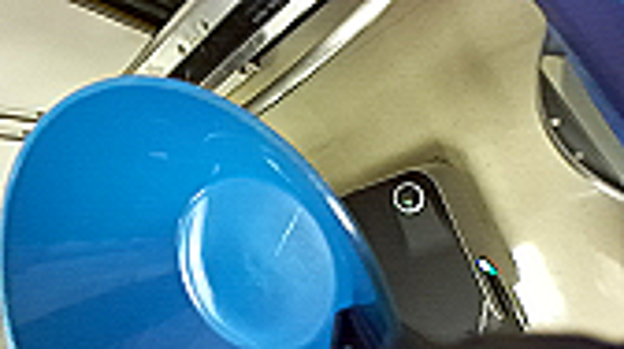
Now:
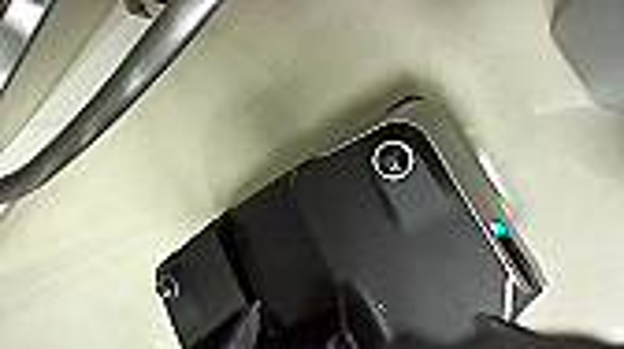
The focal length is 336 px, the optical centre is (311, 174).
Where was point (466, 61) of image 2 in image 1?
[488, 139]
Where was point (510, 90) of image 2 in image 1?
[523, 167]
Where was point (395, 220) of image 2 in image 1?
[404, 245]
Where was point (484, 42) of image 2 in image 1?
[504, 126]
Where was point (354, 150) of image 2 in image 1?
[381, 188]
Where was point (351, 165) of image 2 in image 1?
[377, 198]
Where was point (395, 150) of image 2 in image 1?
[409, 189]
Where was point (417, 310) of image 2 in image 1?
[412, 320]
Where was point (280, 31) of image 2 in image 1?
[343, 97]
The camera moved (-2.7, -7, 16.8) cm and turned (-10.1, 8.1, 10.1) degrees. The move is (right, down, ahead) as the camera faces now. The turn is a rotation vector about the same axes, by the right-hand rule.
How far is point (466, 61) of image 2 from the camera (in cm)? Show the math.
Match in image 1: (488, 139)
Lens distortion: small
With the camera's turn undone = (488, 139) rotated by (10.1, -8.1, -10.1) degrees = (424, 55)
Disparity in x = 424 - 466 = -42 px
Pixels from centre = 424 - 311 = 113 px
Depth = (focal length × move right - pixels from centre × move ahead) / disparity = (336 × (-2.7) - 113 × 16.8) / (-42) = (-907.2 - 1898.4) / (-42) = -2805.6 / (-42) = 66.8 cm
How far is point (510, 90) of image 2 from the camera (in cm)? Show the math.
Match in image 1: (523, 167)
Lens distortion: small
With the camera's turn undone = (523, 167) rotated by (10.1, -8.1, -10.1) degrees = (457, 78)
Disparity in x = 457 - 510 = -53 px
Pixels from centre = 457 - 311 = 146 px
Depth = (focal length × move right - pixels from centre × move ahead) / disparity = (336 × (-2.7) - 146 × 16.8) / (-53) = (-907.2 - 2452.8) / (-53) = -3360 / (-53) = 63.4 cm
